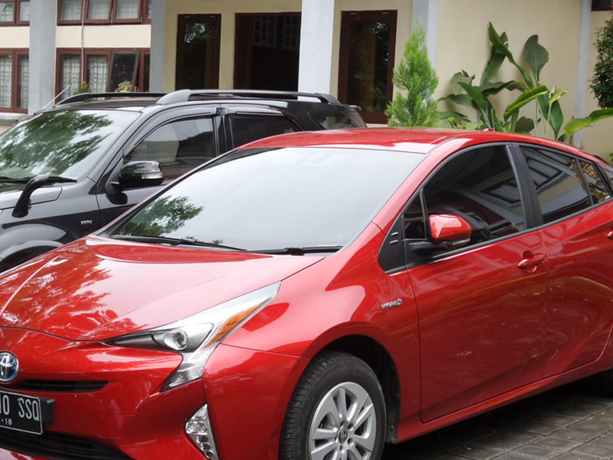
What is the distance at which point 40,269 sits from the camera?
5.23 metres

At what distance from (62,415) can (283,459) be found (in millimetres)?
916

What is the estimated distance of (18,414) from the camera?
4411mm

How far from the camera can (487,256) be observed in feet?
17.9

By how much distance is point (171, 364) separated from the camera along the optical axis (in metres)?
4.20

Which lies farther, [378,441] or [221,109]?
[221,109]

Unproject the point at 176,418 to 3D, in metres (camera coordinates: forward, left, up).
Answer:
(4.17, 0.51, -0.74)

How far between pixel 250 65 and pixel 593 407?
1124 cm

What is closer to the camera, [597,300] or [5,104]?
[597,300]

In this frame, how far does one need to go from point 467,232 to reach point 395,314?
60 centimetres

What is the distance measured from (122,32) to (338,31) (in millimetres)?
8746

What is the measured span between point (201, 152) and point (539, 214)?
111 inches

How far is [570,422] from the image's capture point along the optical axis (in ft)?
20.7

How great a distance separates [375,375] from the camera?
4.91m

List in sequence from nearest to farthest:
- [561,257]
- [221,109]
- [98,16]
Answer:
[561,257] → [221,109] → [98,16]

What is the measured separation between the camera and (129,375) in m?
4.18

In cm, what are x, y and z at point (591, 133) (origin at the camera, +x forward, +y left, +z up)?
(1744, -461, 156)

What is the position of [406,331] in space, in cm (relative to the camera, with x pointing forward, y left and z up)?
(491, -46, -46)

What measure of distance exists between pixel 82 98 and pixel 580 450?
5.05 meters

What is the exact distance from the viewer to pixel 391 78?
1498 centimetres

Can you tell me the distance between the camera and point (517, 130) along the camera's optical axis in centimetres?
1468

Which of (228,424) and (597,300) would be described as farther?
(597,300)

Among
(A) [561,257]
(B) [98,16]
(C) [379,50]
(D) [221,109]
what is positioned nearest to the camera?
(A) [561,257]
